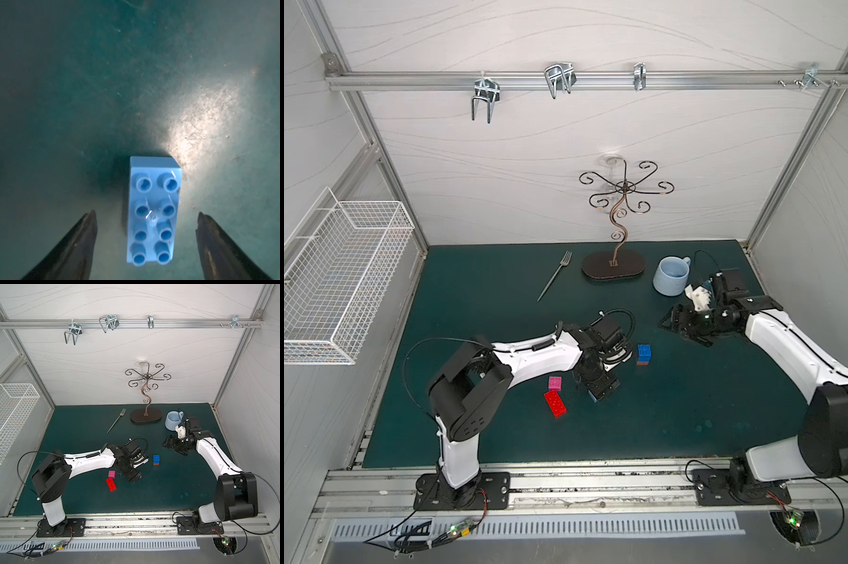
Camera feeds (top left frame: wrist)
the light blue brick at (153, 194) approach depth from the fingertips (m): 0.007
TCP vertical move in camera frame for the light blue brick at (153, 194): up
side shift to align with the light blue brick at (153, 194) (m): right by 0.003
